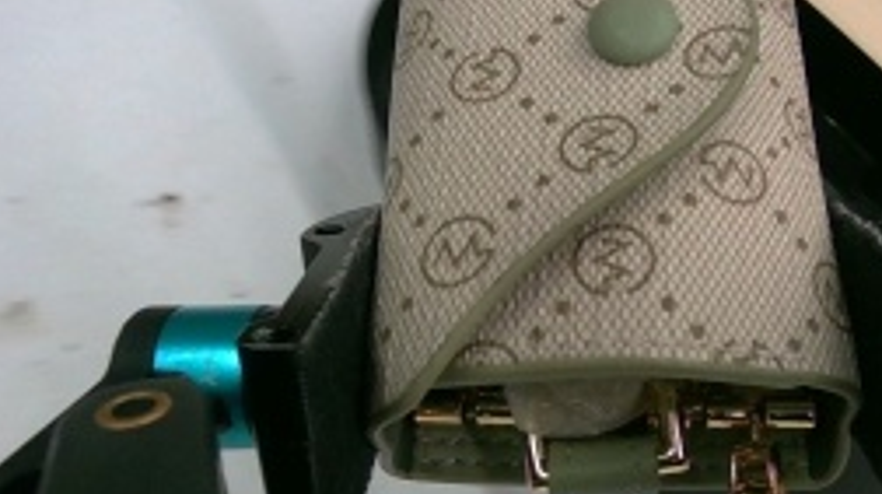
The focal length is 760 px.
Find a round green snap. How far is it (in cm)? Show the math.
Location: (635, 19)
Opposite edges: (589, 28), (677, 28)
Size in the image = 677 - 589 = 88 px
Physical size ≈ 1.0 cm
Distance = focal length · physical size / size in the image = 760 · 1.0 / 88 = 8.6 cm
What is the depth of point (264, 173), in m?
0.24
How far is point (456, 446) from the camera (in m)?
0.10
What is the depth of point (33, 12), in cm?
26.1
